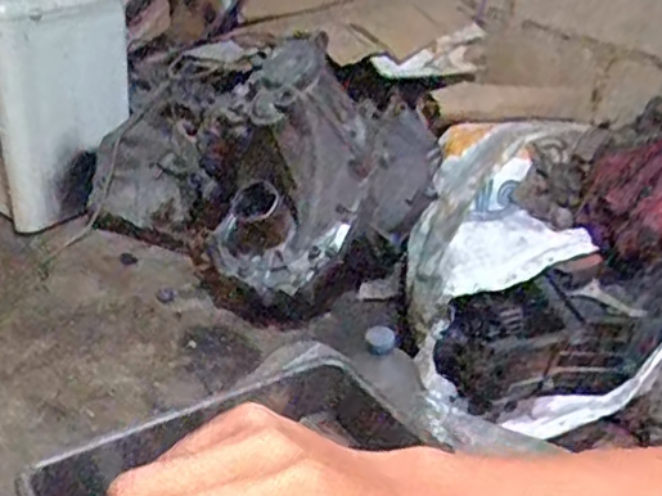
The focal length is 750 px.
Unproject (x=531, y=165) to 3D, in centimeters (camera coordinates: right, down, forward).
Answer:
(32.3, -13.4, 126.7)

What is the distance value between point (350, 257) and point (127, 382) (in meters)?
0.44

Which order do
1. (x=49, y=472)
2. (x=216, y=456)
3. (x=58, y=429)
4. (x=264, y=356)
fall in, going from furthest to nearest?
(x=264, y=356), (x=58, y=429), (x=49, y=472), (x=216, y=456)

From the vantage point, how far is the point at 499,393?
1.18 metres

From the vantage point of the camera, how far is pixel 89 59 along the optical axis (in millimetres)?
1437

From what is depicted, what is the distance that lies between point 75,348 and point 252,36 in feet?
2.33

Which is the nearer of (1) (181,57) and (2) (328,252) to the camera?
(2) (328,252)

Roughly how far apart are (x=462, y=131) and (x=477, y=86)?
91mm

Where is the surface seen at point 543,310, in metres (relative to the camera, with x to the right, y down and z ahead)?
(0.311, 0.093, 1.140)

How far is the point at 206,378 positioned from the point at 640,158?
2.508ft

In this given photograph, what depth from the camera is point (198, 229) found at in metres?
1.31

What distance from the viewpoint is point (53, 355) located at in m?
1.19

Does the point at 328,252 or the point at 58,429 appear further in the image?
the point at 328,252

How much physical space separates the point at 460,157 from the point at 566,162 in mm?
198

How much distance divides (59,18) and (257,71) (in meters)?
0.48

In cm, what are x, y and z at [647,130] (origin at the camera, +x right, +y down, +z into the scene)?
(50.4, -18.7, 127.3)

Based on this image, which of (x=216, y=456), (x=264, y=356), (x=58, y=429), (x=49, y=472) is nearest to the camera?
(x=216, y=456)

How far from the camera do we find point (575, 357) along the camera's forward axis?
1149 millimetres

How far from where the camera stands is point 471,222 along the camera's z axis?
1.16 meters

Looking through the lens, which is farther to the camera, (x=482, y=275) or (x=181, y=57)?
(x=181, y=57)

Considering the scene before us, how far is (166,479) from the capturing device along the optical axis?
0.752 feet

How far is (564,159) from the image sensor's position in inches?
49.10

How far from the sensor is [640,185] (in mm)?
1207
